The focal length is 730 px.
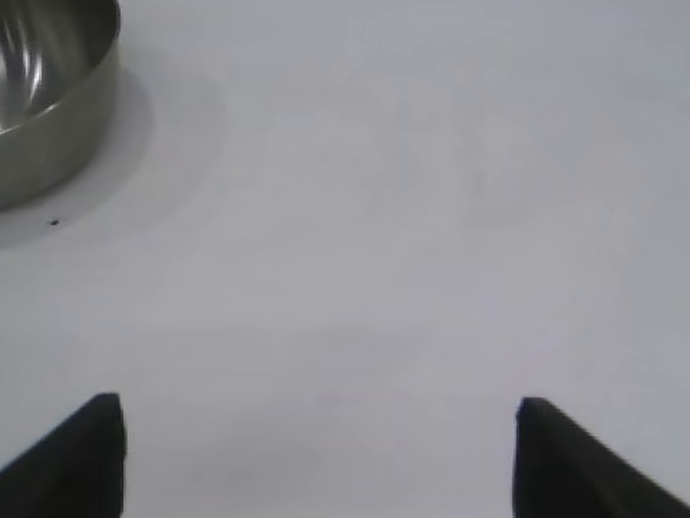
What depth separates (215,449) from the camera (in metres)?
0.355

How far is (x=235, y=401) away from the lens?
14.63 inches

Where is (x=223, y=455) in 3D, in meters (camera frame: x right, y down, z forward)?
(-0.059, 0.094, 0.353)

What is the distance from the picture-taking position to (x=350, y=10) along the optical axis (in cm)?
60.3

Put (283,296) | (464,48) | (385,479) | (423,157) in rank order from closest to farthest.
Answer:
(385,479) < (283,296) < (423,157) < (464,48)

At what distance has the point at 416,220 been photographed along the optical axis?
17.65 inches

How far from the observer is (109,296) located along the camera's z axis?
418 millimetres

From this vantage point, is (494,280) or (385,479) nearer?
(385,479)

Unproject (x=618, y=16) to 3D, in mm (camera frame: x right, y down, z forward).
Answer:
(211, -188, 579)

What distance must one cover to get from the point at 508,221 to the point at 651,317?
96 millimetres

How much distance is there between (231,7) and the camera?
2.009 feet

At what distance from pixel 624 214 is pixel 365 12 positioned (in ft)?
0.911

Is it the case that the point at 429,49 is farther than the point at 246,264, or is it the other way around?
the point at 429,49

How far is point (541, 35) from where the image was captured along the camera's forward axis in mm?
568

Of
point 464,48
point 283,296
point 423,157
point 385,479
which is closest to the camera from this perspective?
point 385,479

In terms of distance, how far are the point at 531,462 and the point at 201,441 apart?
0.886 ft

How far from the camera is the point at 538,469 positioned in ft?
0.363

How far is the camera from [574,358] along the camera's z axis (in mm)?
382

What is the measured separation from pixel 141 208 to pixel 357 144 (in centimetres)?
14.9

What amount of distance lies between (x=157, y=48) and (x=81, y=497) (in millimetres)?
531

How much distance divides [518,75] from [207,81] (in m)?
0.229

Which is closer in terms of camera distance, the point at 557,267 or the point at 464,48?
the point at 557,267

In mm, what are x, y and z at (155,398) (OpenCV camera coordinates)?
(-97, 71, 374)
